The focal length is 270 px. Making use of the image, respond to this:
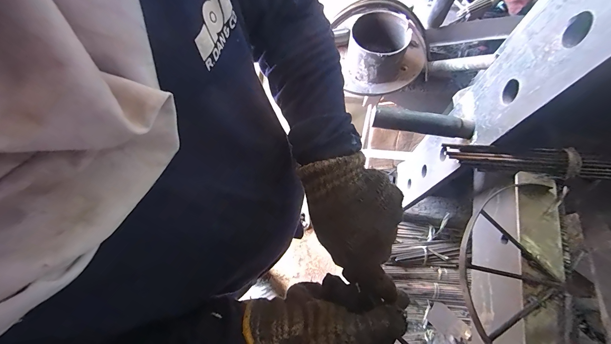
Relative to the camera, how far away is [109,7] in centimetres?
12.4

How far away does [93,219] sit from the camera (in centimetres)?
14.2

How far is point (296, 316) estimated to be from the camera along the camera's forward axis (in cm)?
28.1

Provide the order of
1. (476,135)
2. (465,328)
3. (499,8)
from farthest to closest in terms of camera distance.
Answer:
1. (465,328)
2. (499,8)
3. (476,135)

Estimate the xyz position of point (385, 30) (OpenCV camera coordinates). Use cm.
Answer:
(15.7, -27.6, 53.2)

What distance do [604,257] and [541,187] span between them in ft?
0.92

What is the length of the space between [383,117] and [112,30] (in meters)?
0.38

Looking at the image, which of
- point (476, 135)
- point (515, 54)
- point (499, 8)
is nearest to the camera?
point (515, 54)

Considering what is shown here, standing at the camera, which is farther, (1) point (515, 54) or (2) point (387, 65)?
(2) point (387, 65)

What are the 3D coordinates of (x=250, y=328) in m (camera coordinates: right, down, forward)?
(-0.055, 0.157, 0.274)

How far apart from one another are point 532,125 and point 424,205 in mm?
398

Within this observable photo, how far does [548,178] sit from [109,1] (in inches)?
18.70

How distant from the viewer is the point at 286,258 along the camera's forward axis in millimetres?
1239

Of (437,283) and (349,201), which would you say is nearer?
(349,201)

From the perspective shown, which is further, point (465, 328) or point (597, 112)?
point (465, 328)

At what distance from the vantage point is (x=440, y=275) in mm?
820

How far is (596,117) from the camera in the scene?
459mm

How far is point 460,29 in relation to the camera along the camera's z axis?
0.63 metres

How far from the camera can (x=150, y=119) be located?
0.14 metres

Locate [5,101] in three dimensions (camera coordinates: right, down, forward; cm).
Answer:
(-11.9, -2.8, 10.8)

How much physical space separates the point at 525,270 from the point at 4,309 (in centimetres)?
43.8

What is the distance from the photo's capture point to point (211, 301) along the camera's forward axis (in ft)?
0.96
